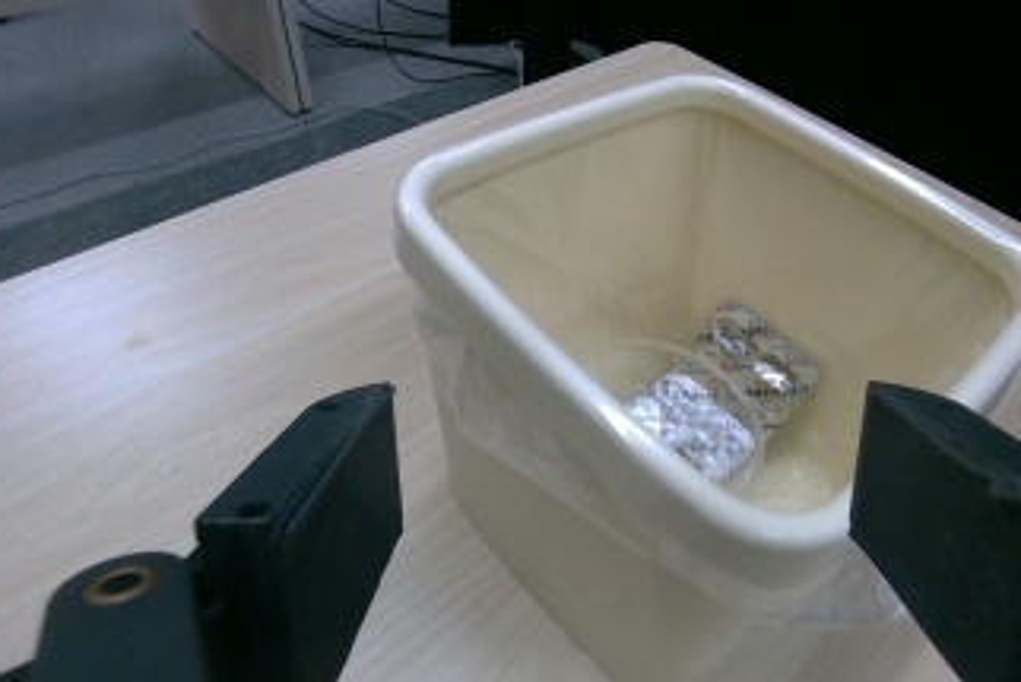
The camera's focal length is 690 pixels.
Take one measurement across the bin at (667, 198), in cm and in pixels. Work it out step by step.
True span ≈ 19.3 cm
Edge pixels: (652, 84), (831, 622)
Span in the image = √((831 - 652)² + (622 - 84)²) = 567 px
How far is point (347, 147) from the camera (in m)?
1.58
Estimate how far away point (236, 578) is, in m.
0.07
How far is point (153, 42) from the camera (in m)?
1.81
